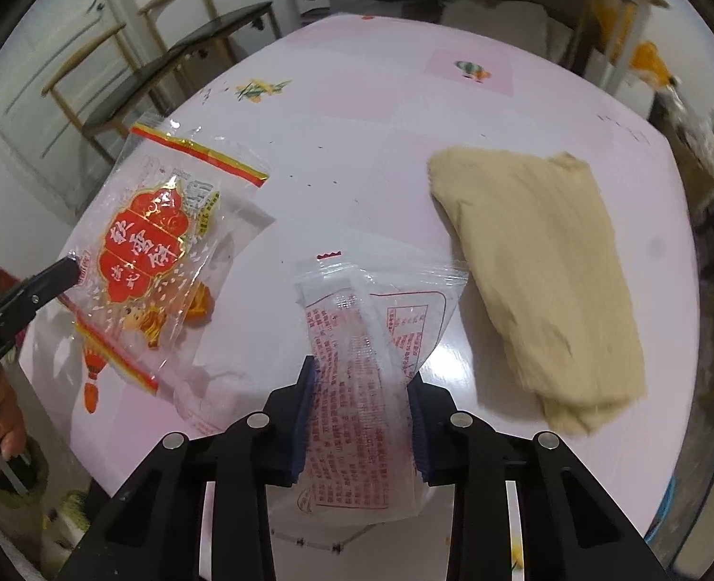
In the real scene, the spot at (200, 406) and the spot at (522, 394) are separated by 16.6 cm, point to point.
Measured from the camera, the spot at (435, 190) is 16.7 cm away.
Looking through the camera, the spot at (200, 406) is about 13.0 cm away.
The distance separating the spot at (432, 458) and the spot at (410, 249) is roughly 11.4 cm.
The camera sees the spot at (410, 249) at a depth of 15.6 cm.
